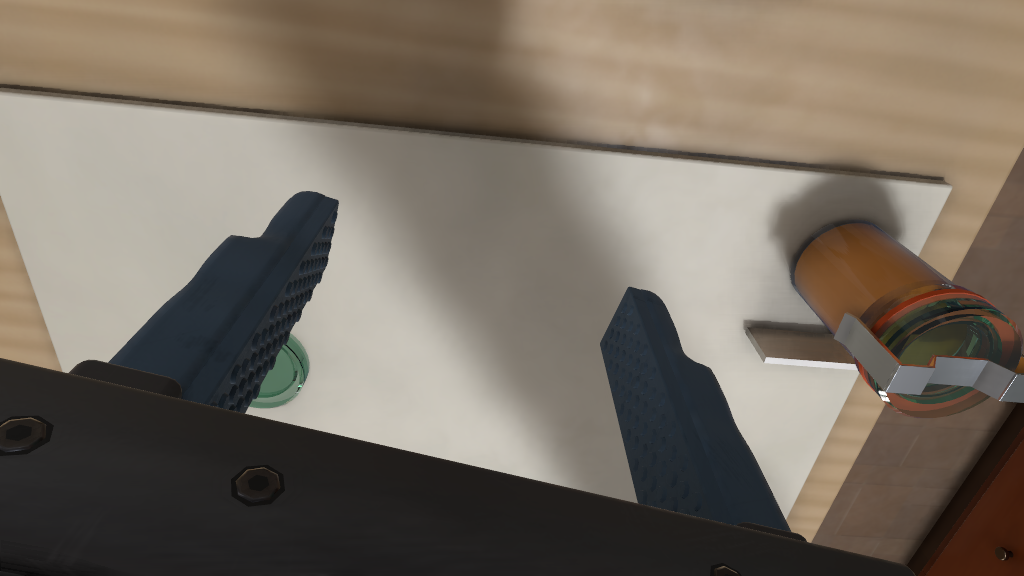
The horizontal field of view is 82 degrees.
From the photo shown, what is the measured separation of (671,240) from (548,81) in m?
0.109

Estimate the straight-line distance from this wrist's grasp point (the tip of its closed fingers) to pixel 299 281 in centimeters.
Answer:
4.9

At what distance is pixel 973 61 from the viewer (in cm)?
28.7

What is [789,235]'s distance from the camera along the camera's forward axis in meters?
0.323

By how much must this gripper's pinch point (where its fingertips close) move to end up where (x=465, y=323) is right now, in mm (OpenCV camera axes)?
(-19, 24, 198)

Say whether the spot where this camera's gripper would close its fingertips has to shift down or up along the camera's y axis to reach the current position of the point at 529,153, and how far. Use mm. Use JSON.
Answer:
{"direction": "up", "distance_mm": 65}

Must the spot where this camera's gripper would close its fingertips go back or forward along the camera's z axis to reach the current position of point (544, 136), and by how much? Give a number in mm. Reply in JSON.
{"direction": "forward", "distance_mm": 151}

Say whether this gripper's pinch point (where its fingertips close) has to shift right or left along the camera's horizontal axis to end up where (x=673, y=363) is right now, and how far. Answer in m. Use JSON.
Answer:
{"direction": "right", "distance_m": 0.043}

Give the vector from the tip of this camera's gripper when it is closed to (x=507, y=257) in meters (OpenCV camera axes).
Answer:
(0.006, -0.014, 0.176)

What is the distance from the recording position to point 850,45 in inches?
11.14

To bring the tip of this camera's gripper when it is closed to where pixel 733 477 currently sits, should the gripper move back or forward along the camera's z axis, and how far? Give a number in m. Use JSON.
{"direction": "back", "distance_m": 0.053}

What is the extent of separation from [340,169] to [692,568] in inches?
10.90

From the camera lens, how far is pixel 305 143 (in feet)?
0.968

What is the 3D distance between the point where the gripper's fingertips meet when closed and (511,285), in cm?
18.5

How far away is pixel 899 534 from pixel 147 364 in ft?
7.265

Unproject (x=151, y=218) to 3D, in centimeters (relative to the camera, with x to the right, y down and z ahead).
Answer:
(-19.3, -3.7, 31.5)

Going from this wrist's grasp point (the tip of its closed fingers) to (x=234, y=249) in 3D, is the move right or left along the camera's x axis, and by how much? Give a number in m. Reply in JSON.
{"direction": "left", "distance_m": 0.043}

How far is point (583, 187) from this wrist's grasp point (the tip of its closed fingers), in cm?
17.0

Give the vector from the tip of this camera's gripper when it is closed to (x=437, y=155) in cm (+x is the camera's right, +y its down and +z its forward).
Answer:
(-2.9, -6.4, 14.6)

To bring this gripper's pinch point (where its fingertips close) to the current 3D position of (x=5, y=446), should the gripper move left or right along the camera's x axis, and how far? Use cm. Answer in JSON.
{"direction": "left", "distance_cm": 3.5}
